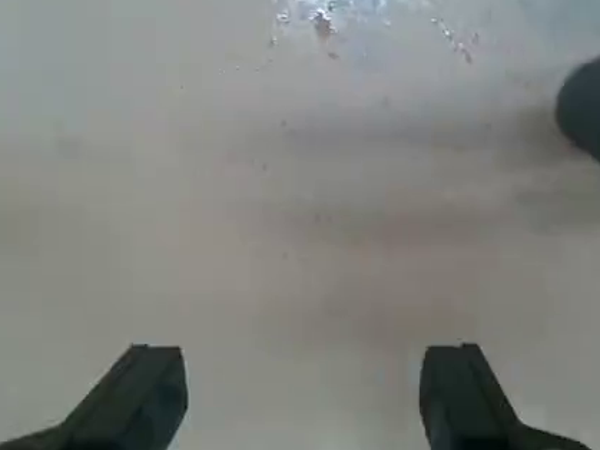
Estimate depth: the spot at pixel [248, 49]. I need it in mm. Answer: 552 millimetres.
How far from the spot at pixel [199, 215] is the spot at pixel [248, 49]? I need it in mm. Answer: 189 millimetres.
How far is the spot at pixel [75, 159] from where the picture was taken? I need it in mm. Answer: 626 millimetres.
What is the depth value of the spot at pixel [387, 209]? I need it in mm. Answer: 582 millimetres.
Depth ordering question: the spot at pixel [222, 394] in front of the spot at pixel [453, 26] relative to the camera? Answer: No.
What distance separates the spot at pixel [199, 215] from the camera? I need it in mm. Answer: 622 millimetres.
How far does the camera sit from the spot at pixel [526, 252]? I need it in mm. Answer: 570 millimetres.
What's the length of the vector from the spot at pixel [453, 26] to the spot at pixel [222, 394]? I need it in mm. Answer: 497 millimetres.
